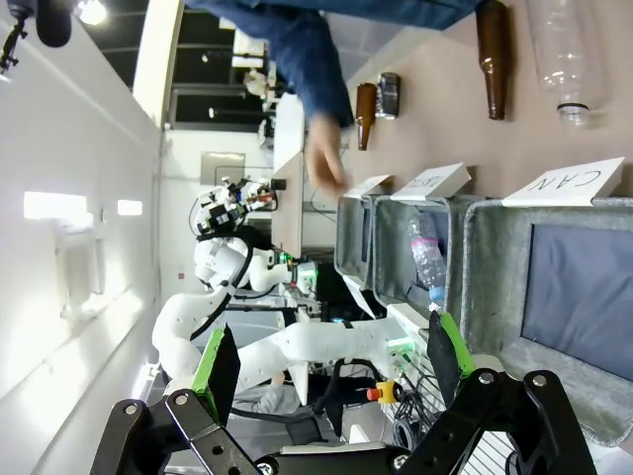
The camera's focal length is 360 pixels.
Question: Is pixel <573, 279> set back farther from the camera than pixel <36, 372>?
(1) No (2) Yes
Answer: 1

Question: What's the depth of pixel <501, 111> in this frame?
(1) 16.6 inches (2) 38.7 inches (3) 25.4 inches
Answer: 1

Question: Give me the depth of pixel <54, 370>.
(1) 45.9 inches (2) 80.1 inches
Answer: 2

Question: Seen from the camera, which is farther off, pixel <507, 131> or pixel <433, 413>?
(1) pixel <433, 413> (2) pixel <507, 131>
Answer: 1

Question: Determine whether pixel <505, 44> is positioned at a distance of less than 7 inches from the camera.
(1) No (2) Yes
Answer: 1

Question: Give the 3D distance separating pixel <433, 413> and pixel <507, 131>.
(1) 25.1 inches (2) 6.8 inches (3) 16.2 inches (4) 10.5 inches
Answer: 1

